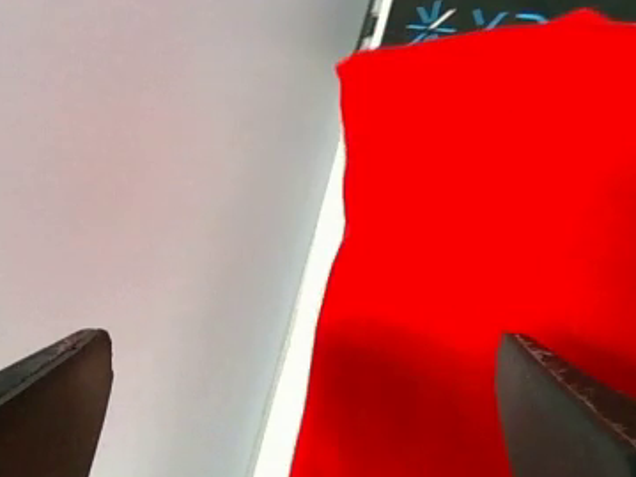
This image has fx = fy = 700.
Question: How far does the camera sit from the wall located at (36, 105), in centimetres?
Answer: Looks like 21.5cm.

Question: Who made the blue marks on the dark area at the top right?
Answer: The photo doesn't show who made them, so I can't tell.

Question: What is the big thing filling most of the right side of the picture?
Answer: a bright red cloth

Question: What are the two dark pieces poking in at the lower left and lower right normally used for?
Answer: gripping and holding objects

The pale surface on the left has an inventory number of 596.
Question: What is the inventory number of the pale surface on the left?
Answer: 596

